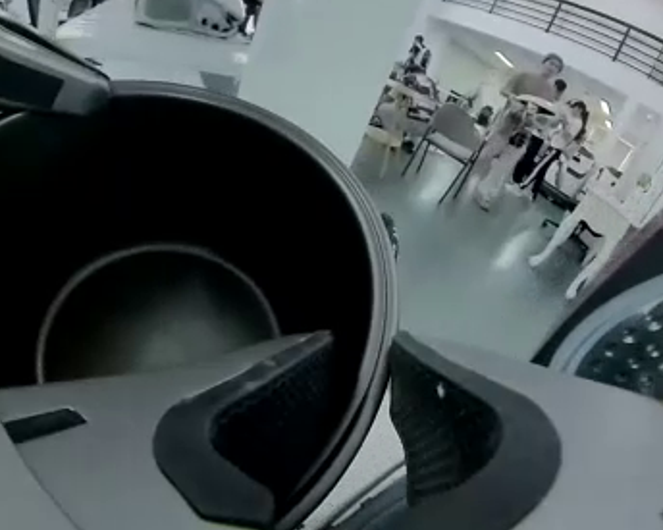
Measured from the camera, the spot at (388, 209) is 7 ft away.
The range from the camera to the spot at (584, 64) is 10 ft.
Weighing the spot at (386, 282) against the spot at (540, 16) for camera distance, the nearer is the spot at (386, 282).
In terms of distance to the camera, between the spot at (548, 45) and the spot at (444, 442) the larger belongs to the spot at (548, 45).
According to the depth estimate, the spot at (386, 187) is 7 ft from the camera.
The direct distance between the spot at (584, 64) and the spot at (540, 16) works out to 4 ft.
